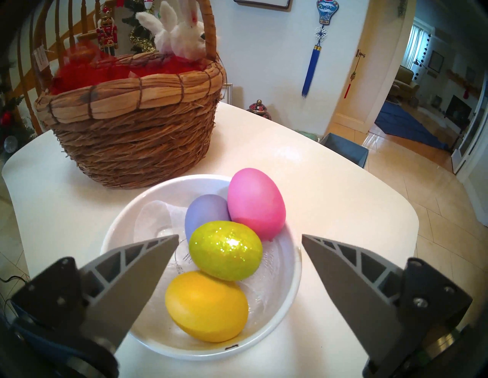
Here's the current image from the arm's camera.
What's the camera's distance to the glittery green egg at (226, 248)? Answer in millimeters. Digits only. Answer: 98
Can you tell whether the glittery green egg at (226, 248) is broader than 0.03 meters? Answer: yes
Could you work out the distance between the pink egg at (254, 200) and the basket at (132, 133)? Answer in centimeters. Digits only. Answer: 13.3
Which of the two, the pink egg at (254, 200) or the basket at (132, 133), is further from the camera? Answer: basket
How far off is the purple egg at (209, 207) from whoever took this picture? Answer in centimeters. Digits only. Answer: 14.3
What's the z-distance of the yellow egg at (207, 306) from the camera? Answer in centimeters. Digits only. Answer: 9.8
